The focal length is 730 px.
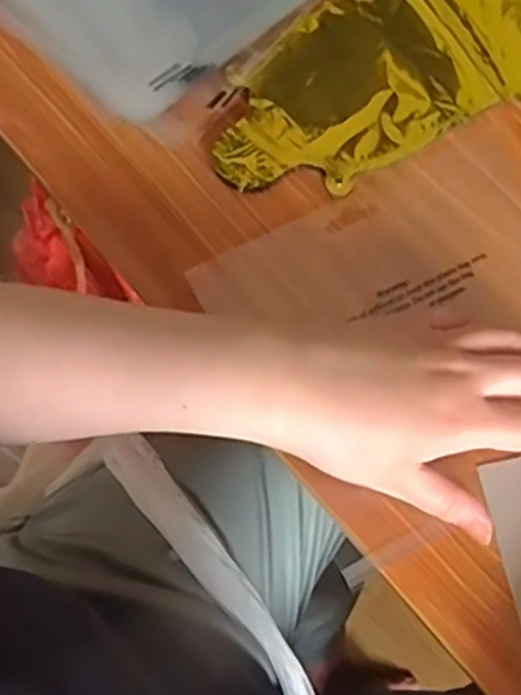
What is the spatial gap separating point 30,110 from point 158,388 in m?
0.228

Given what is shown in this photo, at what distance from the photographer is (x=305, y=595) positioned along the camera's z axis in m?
0.606

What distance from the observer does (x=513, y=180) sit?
417 millimetres

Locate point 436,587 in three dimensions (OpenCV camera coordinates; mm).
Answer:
(88, 119, 344)

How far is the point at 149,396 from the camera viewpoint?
328 mm

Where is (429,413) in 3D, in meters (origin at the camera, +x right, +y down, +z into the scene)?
(0.078, 0.030, 0.323)

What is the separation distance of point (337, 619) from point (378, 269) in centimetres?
54.8

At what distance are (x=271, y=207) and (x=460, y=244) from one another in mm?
110

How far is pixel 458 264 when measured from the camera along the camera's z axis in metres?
0.406

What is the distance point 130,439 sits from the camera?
1.969 ft

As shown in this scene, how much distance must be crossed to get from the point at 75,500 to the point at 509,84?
0.438 metres

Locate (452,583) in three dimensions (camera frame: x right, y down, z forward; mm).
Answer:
(95, 116, 343)

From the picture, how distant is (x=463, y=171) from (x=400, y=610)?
790 millimetres

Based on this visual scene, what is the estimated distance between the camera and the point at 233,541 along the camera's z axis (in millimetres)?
571

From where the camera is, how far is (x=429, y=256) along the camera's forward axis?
40.9cm

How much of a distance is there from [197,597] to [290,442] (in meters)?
0.266

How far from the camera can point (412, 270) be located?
407 mm

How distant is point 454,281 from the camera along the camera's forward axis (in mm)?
404
